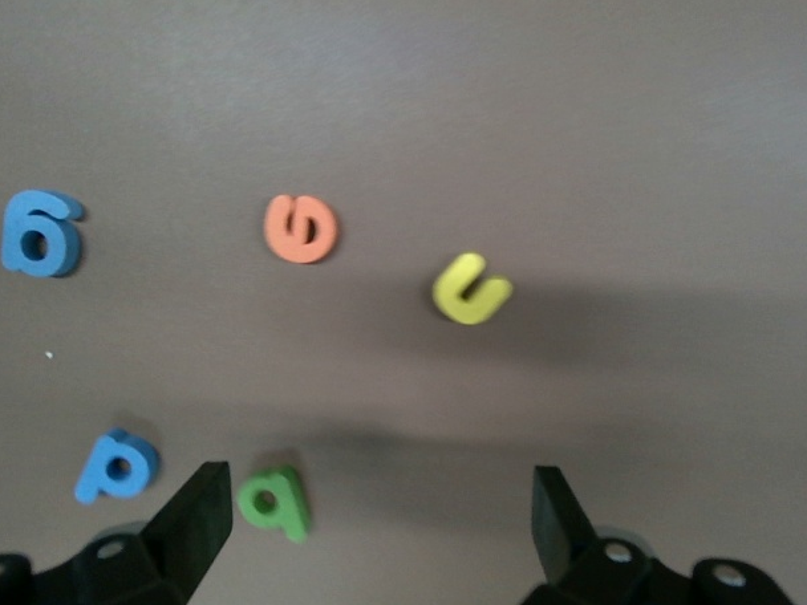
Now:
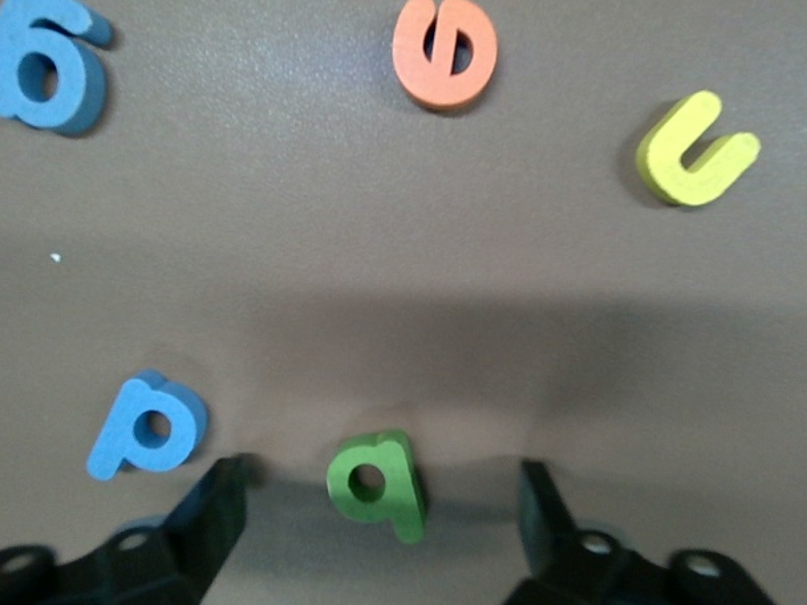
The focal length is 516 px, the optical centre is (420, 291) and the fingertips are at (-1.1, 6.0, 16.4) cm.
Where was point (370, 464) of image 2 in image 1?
[267, 491]
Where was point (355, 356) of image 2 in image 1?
[254, 418]
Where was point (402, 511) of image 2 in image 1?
[290, 520]
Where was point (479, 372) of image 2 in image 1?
[338, 426]
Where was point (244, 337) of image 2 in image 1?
[180, 407]
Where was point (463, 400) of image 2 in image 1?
[330, 445]
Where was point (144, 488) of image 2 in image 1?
[115, 510]
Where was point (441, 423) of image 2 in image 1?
[316, 460]
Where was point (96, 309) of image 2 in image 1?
[77, 388]
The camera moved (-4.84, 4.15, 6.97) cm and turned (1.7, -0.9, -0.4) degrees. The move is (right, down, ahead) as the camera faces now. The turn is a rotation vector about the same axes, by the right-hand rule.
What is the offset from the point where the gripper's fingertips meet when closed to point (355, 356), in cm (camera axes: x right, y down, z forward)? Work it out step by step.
Match in image 1: (254, 418)
Lens distortion: small
With the camera's turn undone = (254, 418) rotated by (-1.7, 0.9, 0.4) degrees = (261, 433)
Parallax in x = 261 - 355 = -94 px
Pixels from centre = 261 - 420 = -159 px
Depth = (focal length * move right - pixels from centre * move ahead) / parallax = (516 * (-4.84) - (-159) * 6.97) / (-94) = (-2497.44 - (-1108.23)) / (-94) = -1389.21 / (-94) = 14.8 cm
Right of the camera = (x - centre x) * depth / focal length = (355 - 420) * 14.8 / 516 = -1.9 cm
Down from the camera = (y - centre y) * depth / focal length = (356 - 291) * 14.8 / 516 = 1.9 cm
Offset = (right, down, depth) - fingertips = (-1.9, 1.9, 14.8) - (-1.1, 6.0, 16.4) = (-0.8, -4.1, -1.6) cm
Would closing now pinch that exact spot? no
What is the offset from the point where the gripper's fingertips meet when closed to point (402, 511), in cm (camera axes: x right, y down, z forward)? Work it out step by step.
Match in image 1: (290, 520)
Lens distortion: small
With the camera's turn undone = (290, 520) rotated by (-1.7, 0.9, 0.4) degrees = (295, 537)
Parallax in x = 295 - 402 = -107 px
Pixels from centre = 295 - 420 = -125 px
Depth = (focal length * move right - pixels from centre * move ahead) / parallax = (516 * (-4.84) - (-125) * 6.97) / (-107) = (-2497.44 - (-871.25)) / (-107) = -1626.19 / (-107) = 15.2 cm
Right of the camera = (x - centre x) * depth / focal length = (402 - 420) * 15.2 / 516 = -0.5 cm
Down from the camera = (y - centre y) * depth / focal length = (511 - 291) * 15.2 / 516 = 6.5 cm
Offset = (right, down, depth) - fingertips = (-0.5, 6.5, 15.2) - (-1.1, 6.0, 16.4) = (0.6, 0.5, -1.2) cm
Would closing now pinch that exact spot? yes
